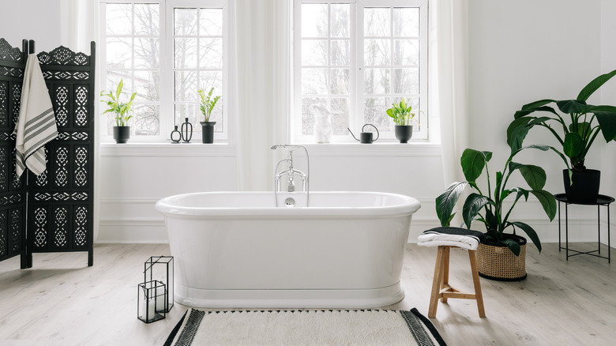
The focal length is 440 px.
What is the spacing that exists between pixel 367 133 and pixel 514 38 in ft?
4.86

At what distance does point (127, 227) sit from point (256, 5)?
218cm

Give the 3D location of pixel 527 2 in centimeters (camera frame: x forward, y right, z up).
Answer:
(373, 188, 145)

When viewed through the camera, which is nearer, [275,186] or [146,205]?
[275,186]

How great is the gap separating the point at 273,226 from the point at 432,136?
7.29 feet

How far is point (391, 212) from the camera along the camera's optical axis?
230cm

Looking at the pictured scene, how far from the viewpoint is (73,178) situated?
3107 millimetres

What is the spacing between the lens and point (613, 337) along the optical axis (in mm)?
2010

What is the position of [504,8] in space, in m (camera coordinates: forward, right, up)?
(3.73, 1.67, 1.41)

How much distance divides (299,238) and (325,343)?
1.89 ft

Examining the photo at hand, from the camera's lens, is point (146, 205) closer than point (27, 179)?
No

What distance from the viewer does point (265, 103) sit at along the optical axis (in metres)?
3.64

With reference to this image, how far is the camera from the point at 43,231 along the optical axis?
121 inches

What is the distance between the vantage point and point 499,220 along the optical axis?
286 cm

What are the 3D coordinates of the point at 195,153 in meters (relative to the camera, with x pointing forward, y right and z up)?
(3.79, -0.97, 0.17)

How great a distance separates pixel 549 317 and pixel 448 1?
8.43ft

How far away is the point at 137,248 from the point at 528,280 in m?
2.95

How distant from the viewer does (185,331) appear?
2.07 m

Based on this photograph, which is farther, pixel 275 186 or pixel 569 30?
pixel 569 30

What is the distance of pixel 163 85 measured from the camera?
4000 mm

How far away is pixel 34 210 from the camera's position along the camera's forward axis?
3.07 meters
